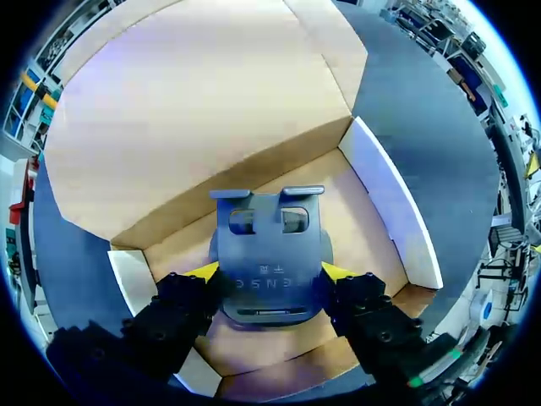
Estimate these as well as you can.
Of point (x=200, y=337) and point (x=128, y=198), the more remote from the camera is point (x=200, y=337).
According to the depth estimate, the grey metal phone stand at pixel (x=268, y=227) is 9.3 centimetres from the camera.
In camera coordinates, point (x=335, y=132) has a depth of 10.7 centimetres.
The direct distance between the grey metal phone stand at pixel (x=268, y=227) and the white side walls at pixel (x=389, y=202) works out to 8.3 centimetres.
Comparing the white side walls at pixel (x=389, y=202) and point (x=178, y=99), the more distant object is the white side walls at pixel (x=389, y=202).
